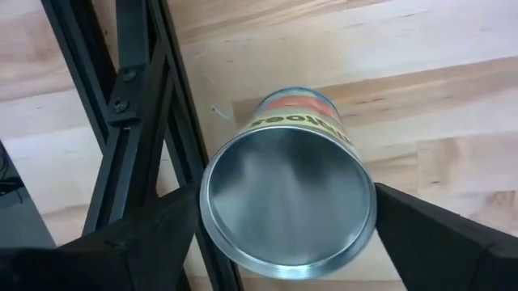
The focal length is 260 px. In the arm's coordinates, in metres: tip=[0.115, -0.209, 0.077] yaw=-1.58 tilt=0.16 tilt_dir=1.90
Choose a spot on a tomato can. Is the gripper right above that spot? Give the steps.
Tomato can: at (287, 205)
Where the gripper would land: (286, 188)
Gap right in the picture ≈ 0.001 m
Gap up in the picture ≈ -0.008 m
Picture right, in the arm's axes = (cos(yaw), sin(yaw)) = (cos(-1.58), sin(-1.58)) = (-0.009, -1.000)
Picture up, in the arm's axes = (-sin(yaw), cos(yaw)) = (1.000, -0.009)
Move = gap right × picture right + gap up × picture up = 0.001 × (-0.009, -1.000) + (-0.008) × (1.000, -0.009) = (-0.008, -0.001) m
Target = tip + move = (0.115, -0.209) + (-0.008, -0.001) = (0.107, -0.210) m
Distance to move = √((-0.008)² + (-0.001)²) = 0.008 m
Lined up (within 0.02 m)? 0.008 < 0.02, so yes
